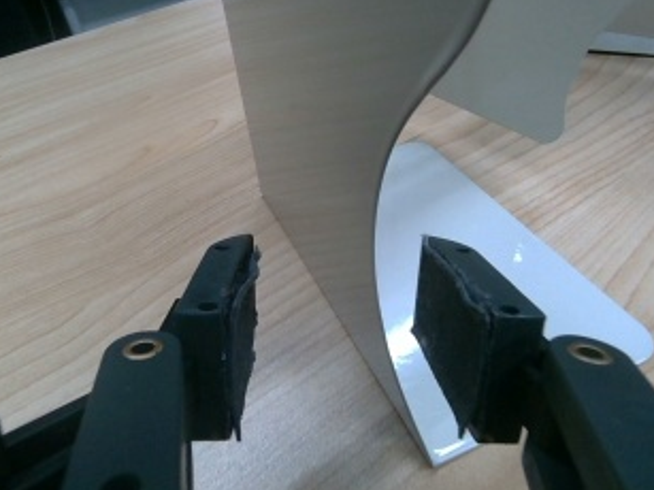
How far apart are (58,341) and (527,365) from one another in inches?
6.13

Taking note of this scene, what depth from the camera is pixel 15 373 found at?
152mm

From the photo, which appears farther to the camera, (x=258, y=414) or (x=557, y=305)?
(x=557, y=305)

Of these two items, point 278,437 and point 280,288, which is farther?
point 280,288

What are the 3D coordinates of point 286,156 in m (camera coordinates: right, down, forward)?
(-0.014, -0.030, 0.159)

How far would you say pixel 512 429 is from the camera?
0.259 ft

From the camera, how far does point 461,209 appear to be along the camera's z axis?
0.658 feet

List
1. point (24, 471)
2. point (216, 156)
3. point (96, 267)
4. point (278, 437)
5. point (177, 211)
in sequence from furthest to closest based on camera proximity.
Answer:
1. point (216, 156)
2. point (177, 211)
3. point (96, 267)
4. point (278, 437)
5. point (24, 471)

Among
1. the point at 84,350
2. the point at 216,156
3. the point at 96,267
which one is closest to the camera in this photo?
the point at 84,350

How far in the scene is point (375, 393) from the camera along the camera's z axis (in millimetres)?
143

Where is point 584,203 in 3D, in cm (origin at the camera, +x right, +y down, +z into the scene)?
(10.6, -1.7, 19.9)

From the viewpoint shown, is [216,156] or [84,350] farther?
[216,156]

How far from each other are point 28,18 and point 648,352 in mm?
1589

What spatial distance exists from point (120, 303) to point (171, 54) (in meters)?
0.247

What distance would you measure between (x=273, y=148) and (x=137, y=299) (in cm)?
7.8

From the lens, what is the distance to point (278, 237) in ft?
0.638

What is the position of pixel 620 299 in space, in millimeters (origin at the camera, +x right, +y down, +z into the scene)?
(99, 18, 163)

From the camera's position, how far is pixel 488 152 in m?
0.229

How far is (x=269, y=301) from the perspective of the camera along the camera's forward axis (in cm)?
17.0

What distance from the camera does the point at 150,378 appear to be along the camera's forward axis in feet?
0.202

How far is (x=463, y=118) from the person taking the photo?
0.831 ft

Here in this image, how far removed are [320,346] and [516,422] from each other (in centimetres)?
8.4

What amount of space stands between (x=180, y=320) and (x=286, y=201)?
109mm
